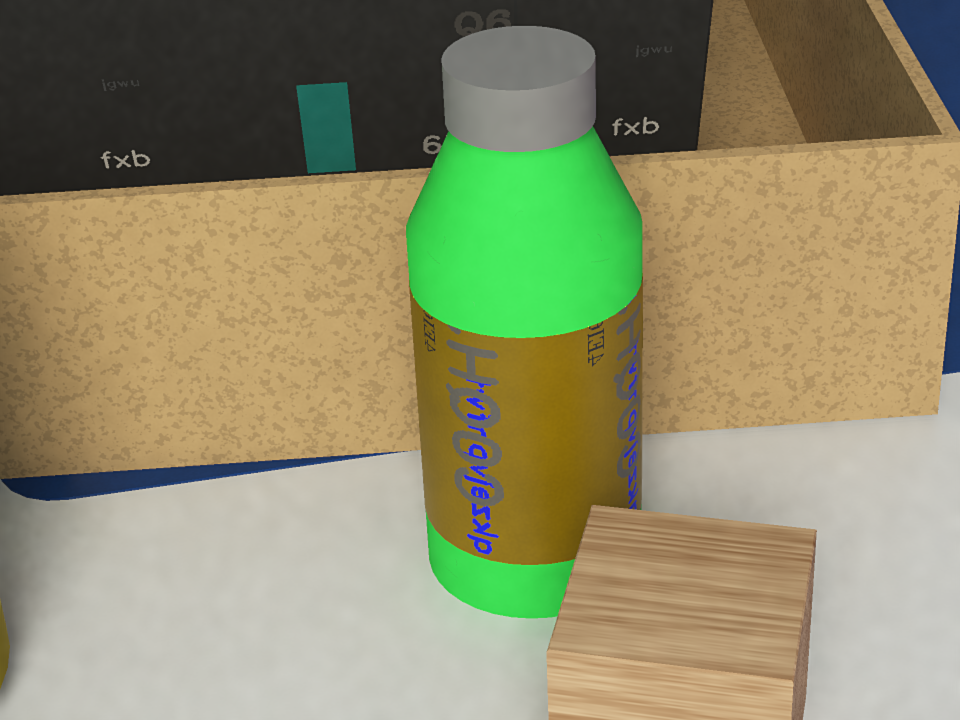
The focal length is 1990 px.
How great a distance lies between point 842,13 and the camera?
547 mm

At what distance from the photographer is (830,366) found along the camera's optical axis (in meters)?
0.480

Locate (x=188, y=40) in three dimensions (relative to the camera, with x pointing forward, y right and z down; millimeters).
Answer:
(521, -77, -84)

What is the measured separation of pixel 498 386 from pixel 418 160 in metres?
0.178

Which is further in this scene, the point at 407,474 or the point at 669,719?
the point at 407,474

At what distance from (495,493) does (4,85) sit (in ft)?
0.658

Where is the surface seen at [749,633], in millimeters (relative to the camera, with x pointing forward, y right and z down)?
(360, 49, 50)

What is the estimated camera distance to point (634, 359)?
41.3 centimetres

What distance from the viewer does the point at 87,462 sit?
0.483m

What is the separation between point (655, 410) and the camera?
0.484 m

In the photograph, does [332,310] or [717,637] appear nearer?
[717,637]

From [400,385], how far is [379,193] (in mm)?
52

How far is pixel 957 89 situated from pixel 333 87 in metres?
0.220

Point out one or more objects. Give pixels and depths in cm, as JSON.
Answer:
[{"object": "block", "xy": [683, 620], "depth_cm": 36.3}]

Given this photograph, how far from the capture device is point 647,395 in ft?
1.581

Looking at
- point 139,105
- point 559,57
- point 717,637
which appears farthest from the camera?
point 139,105

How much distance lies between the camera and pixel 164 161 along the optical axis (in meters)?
0.559

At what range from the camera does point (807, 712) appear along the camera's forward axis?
1.329ft
